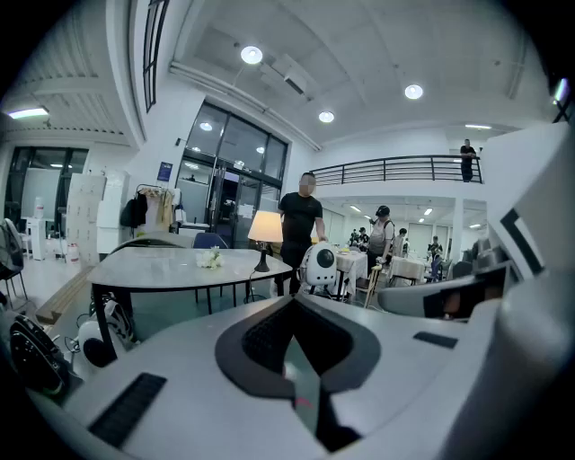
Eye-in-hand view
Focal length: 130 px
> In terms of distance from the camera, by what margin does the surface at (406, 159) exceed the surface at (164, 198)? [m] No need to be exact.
about 0.7 metres
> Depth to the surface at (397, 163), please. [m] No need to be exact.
about 3.3 metres
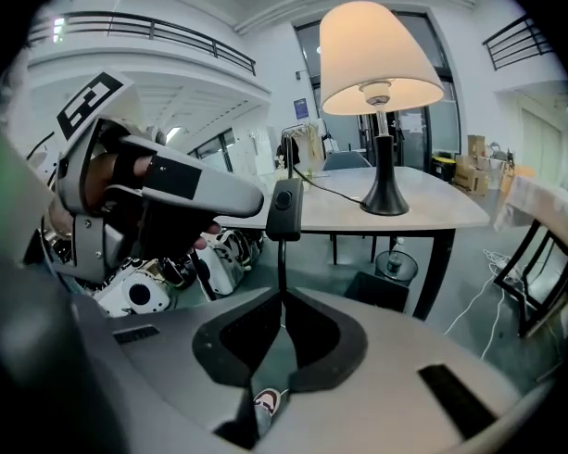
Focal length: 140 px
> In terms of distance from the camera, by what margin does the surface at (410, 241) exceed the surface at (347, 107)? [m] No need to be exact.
about 0.9 metres
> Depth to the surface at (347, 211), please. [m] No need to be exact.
about 0.3 metres
